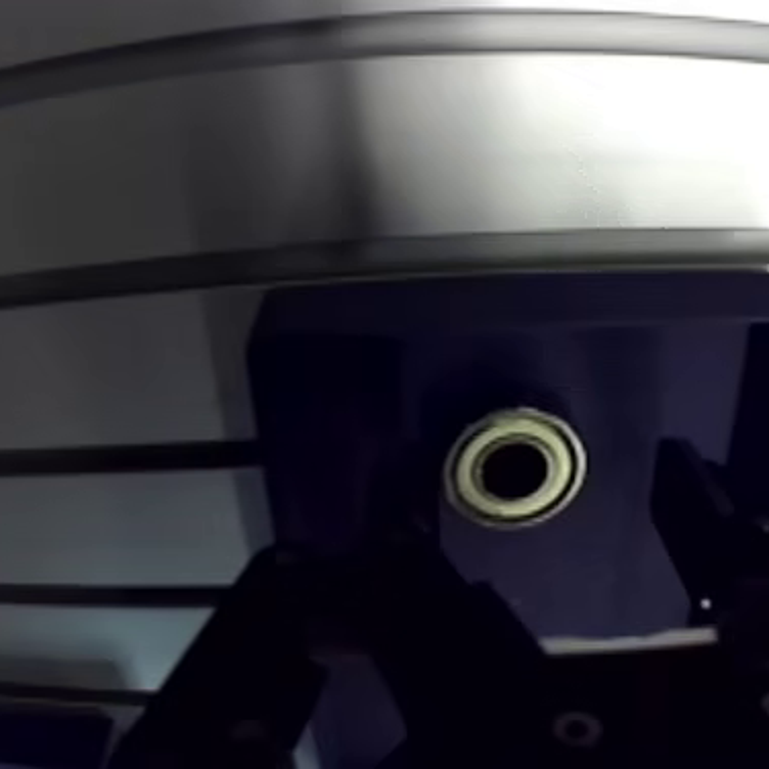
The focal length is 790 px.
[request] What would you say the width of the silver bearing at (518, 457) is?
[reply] 3.3 cm
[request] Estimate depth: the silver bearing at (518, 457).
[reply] 18.3 cm
